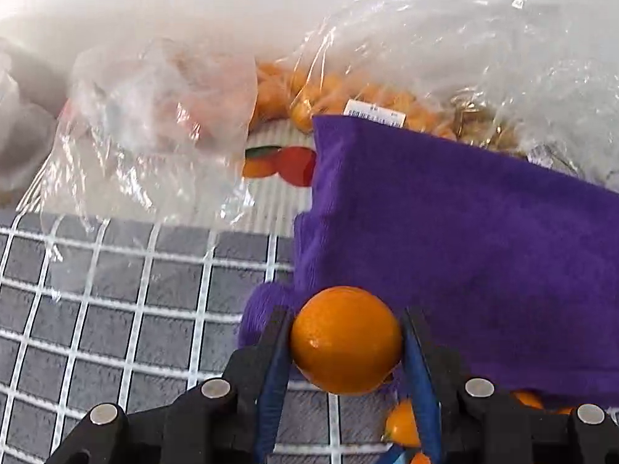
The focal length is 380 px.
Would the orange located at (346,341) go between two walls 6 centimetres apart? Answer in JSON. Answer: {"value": true}
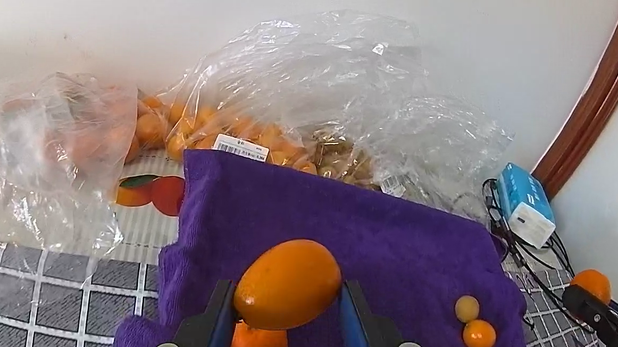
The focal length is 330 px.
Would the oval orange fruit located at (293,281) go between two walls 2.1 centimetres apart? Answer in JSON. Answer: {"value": false}
